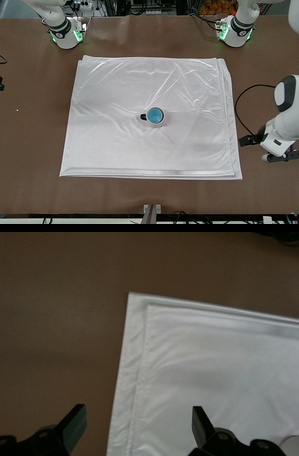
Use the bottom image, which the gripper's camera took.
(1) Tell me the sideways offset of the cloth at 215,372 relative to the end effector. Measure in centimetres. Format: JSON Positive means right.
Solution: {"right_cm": 14.9}
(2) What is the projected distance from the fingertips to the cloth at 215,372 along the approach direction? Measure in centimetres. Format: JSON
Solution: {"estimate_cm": 22.8}
